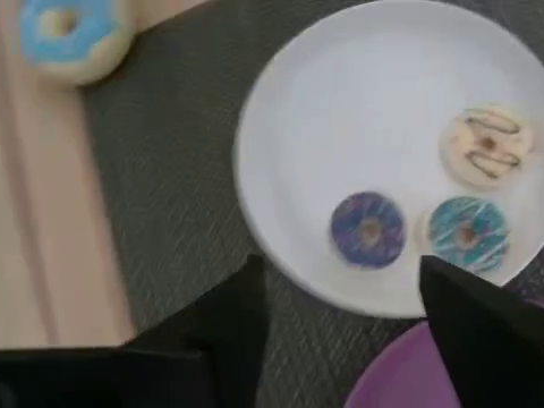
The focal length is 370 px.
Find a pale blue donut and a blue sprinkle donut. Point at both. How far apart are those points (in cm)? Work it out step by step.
Pale blue donut: at (67, 49), depth ≈ 25.4 cm
Blue sprinkle donut: at (367, 220), depth ≈ 21.8 cm
Difference across the image ≈ 23.6 cm
Depth difference = 25.4 - 21.8 = 3.6 cm
Distance = √(difference across the image² + depth difference²) = √(23.6² + 3.6²) = 23.9 cm
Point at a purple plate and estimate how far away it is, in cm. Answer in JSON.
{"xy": [405, 380], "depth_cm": 21.3}
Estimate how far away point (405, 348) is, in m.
0.20
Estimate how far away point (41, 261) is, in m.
0.26
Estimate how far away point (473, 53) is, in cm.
23.1
